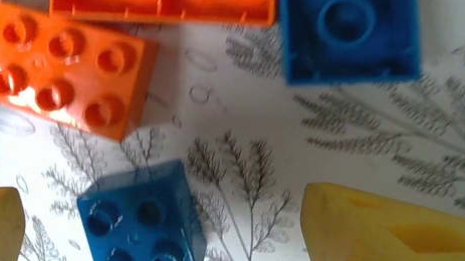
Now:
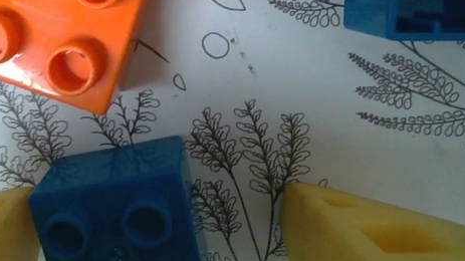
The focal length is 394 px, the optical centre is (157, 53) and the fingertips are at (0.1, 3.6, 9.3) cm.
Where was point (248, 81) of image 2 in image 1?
[224, 118]
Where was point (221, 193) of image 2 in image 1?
[212, 202]
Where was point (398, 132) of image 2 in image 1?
[338, 152]
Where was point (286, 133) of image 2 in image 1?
[255, 154]
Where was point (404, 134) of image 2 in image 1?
[343, 153]
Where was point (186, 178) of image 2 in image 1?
[186, 190]
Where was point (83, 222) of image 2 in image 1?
[109, 215]
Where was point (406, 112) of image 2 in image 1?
[341, 137]
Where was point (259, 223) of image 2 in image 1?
[243, 224]
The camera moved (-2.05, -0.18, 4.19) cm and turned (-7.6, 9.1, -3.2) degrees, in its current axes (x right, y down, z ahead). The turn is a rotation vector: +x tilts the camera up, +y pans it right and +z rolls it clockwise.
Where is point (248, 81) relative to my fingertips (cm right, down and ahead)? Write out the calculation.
In image 1: (224, 118)
Lens distortion: small
Corrected for the turn = (224, 118) rotated by (7.6, -9.1, 3.2) degrees = (158, 66)
Shift in x = 158 - 248 = -90 px
Pixels from centre = 158 - 157 = 1 px
Depth = (focal length * move right - pixels from centre * move ahead) / shift = (394 * (-2.05) - 1 * 4.19) / (-90) = (-807.7 - 4.19) / (-90) = -811.89 / (-90) = 9.0 cm
Right of the camera = (x - centre x) * depth / focal length = (248 - 157) * 9.0 / 394 = 2.1 cm
Down from the camera = (y - centre y) * depth / focal length = (81 - 53) * 9.0 / 394 = 0.6 cm
From the fingertips = (right, down, depth) - fingertips = (2.1, 0.6, 9.0) - (0.1, 3.6, 9.3) = (2.0, -3.0, -0.3) cm
Would the fingertips close on that exact spot? no
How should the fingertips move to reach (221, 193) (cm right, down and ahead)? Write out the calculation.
In image 1: (212, 202)
Lens distortion: small
Corrected for the turn = (212, 202) rotated by (7.6, -9.1, 3.2) degrees = (142, 145)
Shift in x = 142 - 221 = -79 px
Pixels from centre = 142 - 157 = -15 px
Depth = (focal length * move right - pixels from centre * move ahead) / shift = (394 * (-2.05) - (-15) * 4.19) / (-79) = (-807.7 - (-62.85)) / (-79) = -744.85 / (-79) = 9.4 cm
Right of the camera = (x - centre x) * depth / focal length = (221 - 157) * 9.4 / 394 = 1.5 cm
Down from the camera = (y - centre y) * depth / focal length = (193 - 53) * 9.4 / 394 = 3.3 cm
From the fingertips = (right, down, depth) - fingertips = (1.5, 3.3, 9.4) - (0.1, 3.6, 9.3) = (1.4, -0.3, 0.1) cm
Would the fingertips close on that exact spot? yes
